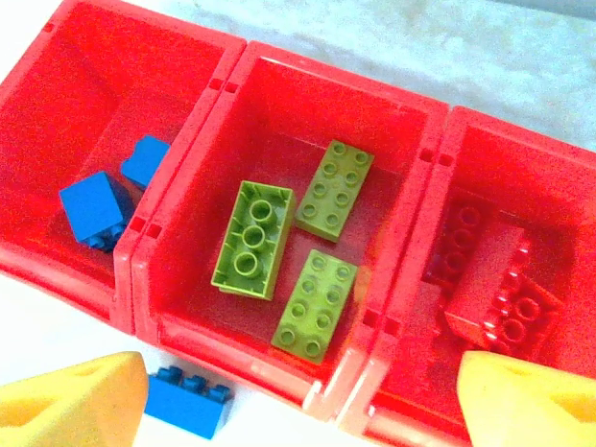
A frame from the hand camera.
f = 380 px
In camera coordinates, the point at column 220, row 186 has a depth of 23 centimeters.
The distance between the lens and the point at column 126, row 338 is 25 centimeters.
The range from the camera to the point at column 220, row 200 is 24 centimeters.
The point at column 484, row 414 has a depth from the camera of 8 centimeters.
